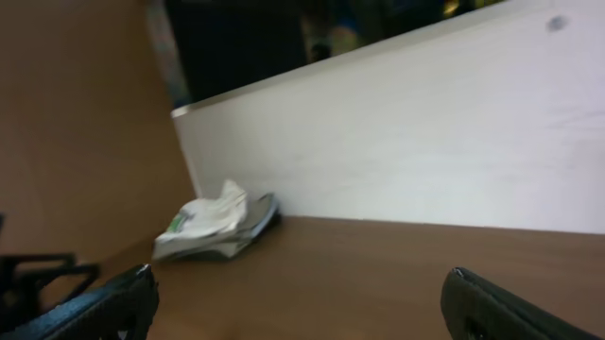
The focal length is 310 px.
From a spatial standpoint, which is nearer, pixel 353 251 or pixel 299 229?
pixel 353 251

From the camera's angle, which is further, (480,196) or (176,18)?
(176,18)

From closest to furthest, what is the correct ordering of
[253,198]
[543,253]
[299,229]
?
[543,253] < [299,229] < [253,198]

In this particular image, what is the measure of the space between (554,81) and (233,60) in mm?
761

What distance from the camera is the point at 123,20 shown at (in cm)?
99.0

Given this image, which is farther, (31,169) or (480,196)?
(31,169)

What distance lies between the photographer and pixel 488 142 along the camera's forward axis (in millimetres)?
543

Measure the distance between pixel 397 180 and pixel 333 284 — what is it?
0.274m

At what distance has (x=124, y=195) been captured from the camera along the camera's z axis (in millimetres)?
961

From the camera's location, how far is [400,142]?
0.636 metres

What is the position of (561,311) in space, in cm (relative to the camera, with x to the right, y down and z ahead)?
(30.8, 16.8, 35.9)

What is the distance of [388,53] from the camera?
0.598 metres

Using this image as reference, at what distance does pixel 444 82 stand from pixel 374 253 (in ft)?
1.116

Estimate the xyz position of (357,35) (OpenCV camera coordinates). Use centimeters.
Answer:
(12.5, -28.8, 65.8)

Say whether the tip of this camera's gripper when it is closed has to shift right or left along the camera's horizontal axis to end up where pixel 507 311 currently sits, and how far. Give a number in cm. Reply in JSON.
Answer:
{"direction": "right", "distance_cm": 4.6}

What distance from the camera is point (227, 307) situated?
52.2cm

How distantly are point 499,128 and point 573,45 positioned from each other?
148 millimetres

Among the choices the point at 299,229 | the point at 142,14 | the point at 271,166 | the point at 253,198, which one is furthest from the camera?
the point at 142,14

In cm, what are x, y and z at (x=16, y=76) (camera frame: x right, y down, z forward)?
(-72.5, -23.8, 77.9)

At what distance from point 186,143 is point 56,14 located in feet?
1.644

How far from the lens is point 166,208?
106.4 cm

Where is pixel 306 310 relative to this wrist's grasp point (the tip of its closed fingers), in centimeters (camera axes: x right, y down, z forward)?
(1.1, 18.1, 37.1)

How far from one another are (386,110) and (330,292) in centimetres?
37.3

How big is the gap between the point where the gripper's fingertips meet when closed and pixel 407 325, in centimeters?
36.8

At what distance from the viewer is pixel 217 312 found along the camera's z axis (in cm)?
51.3

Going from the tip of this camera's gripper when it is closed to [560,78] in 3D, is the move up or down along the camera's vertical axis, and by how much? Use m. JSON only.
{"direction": "up", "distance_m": 0.172}

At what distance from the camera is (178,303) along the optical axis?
567 mm
